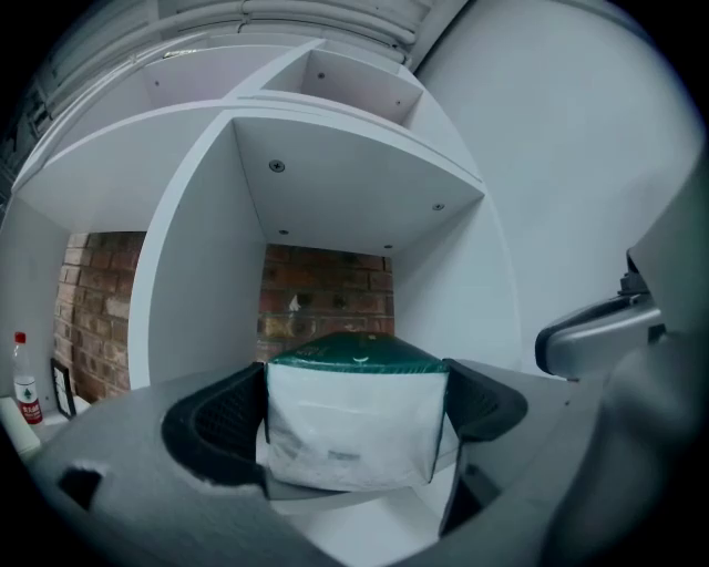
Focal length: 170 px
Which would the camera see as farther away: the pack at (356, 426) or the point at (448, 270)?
point at (448, 270)
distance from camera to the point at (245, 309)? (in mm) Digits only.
188
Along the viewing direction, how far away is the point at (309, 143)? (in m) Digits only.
0.109
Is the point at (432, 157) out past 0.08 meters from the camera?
yes
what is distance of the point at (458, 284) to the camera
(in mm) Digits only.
196
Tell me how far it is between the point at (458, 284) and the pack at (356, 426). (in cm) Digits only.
20.0
